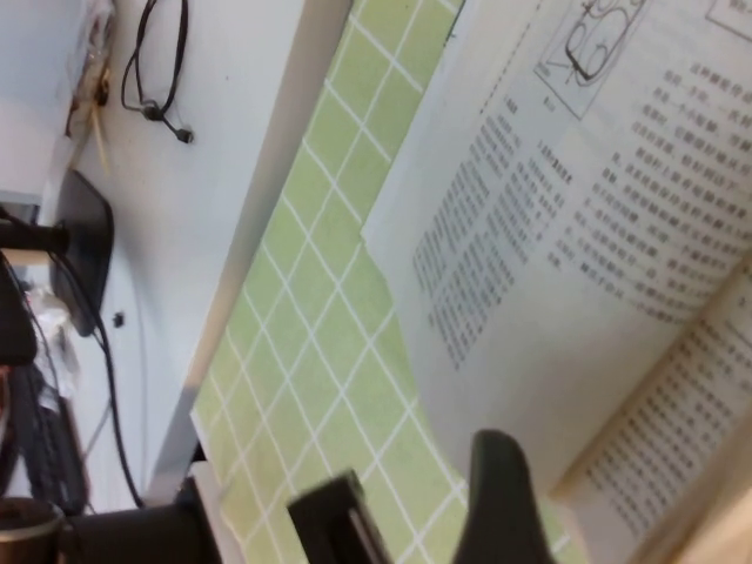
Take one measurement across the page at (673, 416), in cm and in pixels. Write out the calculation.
Physical size ≈ 3.1 cm
Opposite edges: (641, 392), (719, 450)
Size in pixels = √((719 − 641)² + (450 − 392)²) = 97 px
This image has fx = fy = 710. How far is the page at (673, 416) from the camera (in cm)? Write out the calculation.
Depth = focal length × physical size / size in pixels = 710 × 3.1 / 97 = 22.7 cm
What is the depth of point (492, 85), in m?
0.338
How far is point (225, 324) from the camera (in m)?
0.547
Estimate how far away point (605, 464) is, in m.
0.262
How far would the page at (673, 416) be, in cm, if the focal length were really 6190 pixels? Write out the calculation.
Depth = focal length × physical size / size in pixels = 6190 × 3.1 / 97 = 197.8 cm
